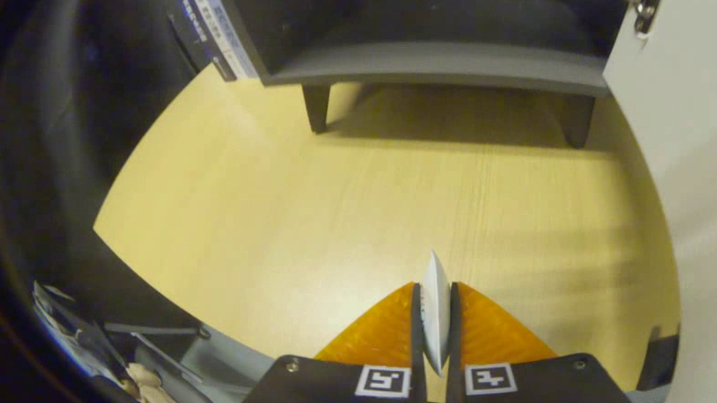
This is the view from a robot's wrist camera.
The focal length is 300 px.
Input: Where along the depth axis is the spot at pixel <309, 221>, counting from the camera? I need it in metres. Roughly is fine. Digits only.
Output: 0.33
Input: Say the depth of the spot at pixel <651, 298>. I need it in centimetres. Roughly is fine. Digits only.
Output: 17
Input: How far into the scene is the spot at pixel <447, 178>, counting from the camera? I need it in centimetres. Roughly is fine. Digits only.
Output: 31
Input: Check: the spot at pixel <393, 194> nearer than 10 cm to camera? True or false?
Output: false
